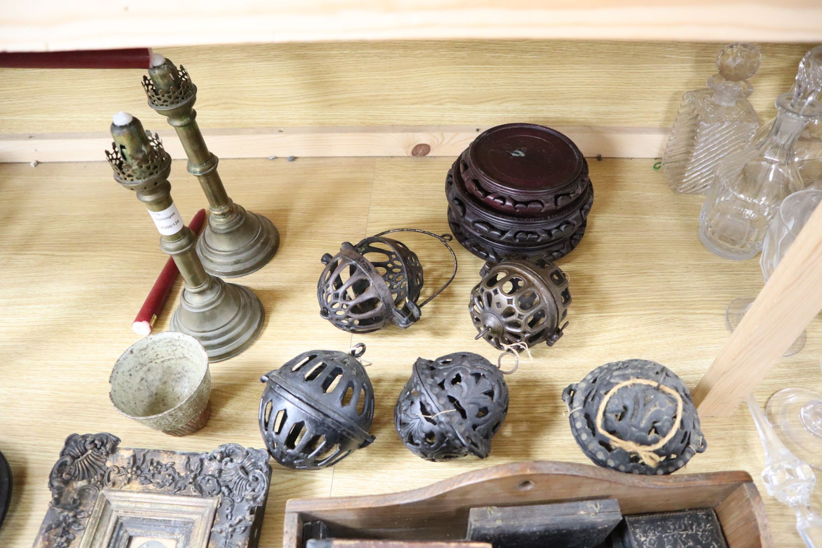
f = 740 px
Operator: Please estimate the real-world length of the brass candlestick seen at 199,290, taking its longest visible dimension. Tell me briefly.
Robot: Best guess, 27.2 centimetres.
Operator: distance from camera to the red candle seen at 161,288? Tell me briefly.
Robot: It's roughly 82.5 centimetres from the lens.
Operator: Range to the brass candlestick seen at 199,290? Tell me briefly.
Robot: Maybe 76.2 centimetres.
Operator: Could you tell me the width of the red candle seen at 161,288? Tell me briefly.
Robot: Close to 1.9 centimetres.
